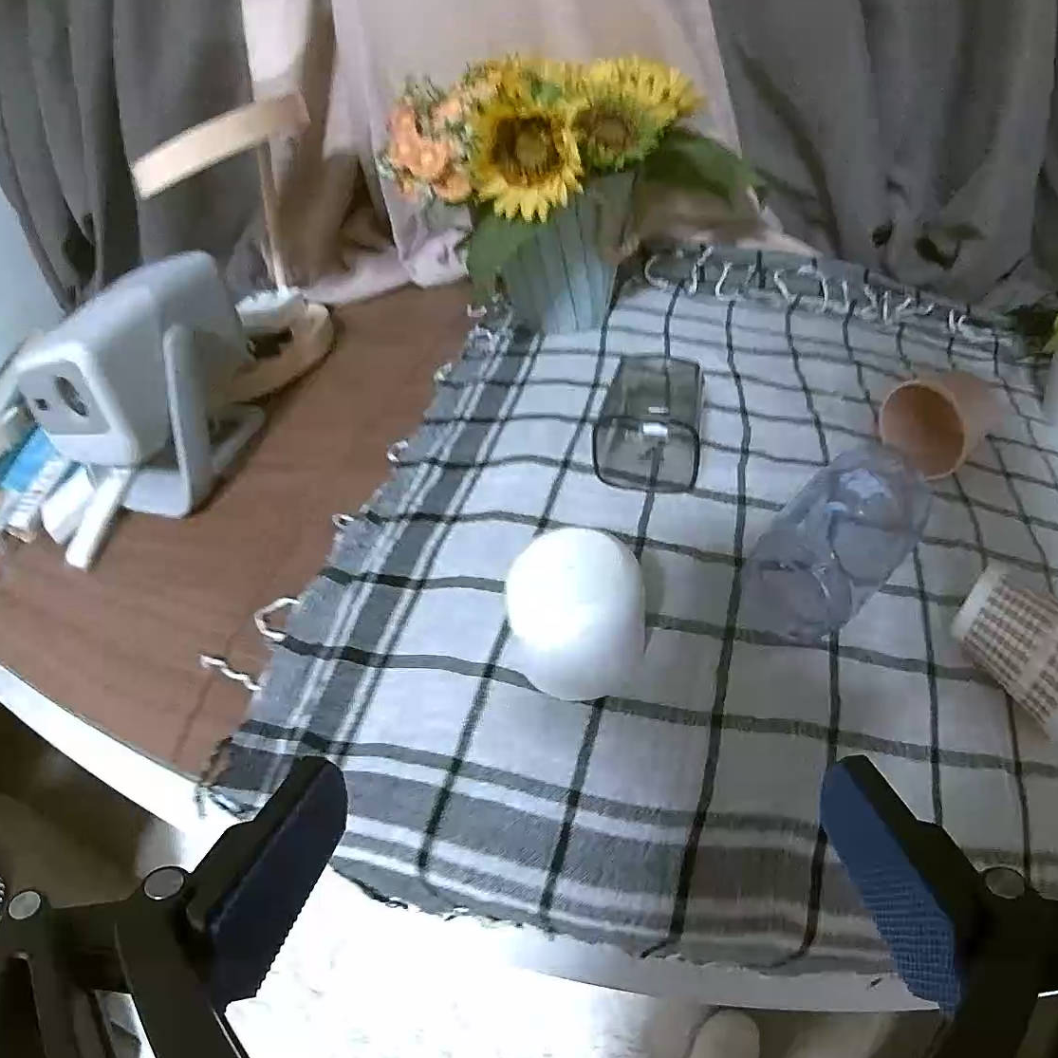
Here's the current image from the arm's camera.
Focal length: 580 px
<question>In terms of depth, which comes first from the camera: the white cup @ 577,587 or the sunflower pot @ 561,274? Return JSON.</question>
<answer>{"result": "white cup"}</answer>
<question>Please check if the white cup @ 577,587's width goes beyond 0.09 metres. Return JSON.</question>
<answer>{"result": false}</answer>
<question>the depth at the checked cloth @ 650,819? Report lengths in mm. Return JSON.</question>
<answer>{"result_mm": 246}</answer>
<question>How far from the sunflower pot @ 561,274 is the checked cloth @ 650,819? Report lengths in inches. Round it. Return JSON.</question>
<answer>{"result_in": 17}</answer>
